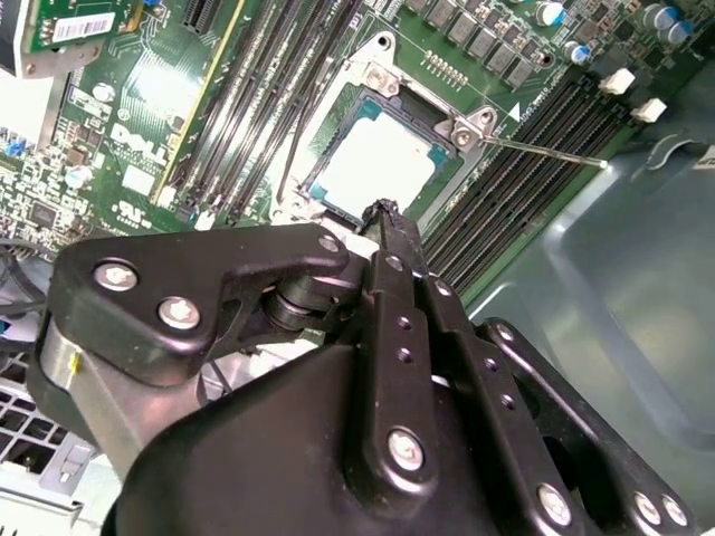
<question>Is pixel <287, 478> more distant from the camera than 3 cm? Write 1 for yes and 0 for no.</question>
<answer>1</answer>
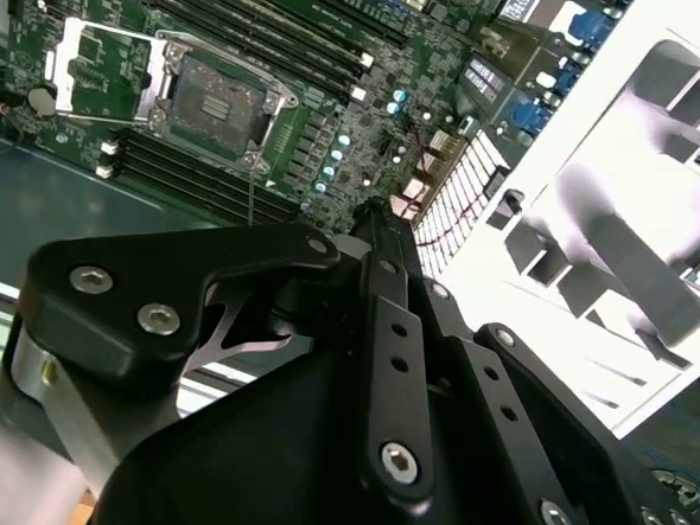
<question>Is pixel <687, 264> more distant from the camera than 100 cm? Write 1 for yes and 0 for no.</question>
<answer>0</answer>
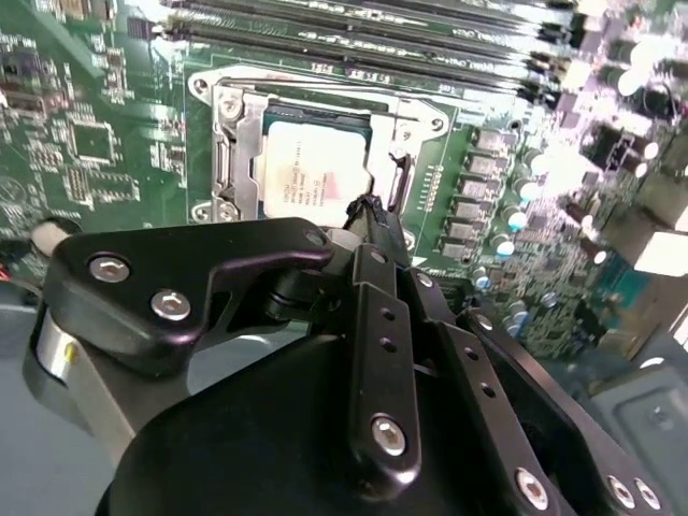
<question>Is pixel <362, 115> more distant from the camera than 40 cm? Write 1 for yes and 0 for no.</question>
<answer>0</answer>
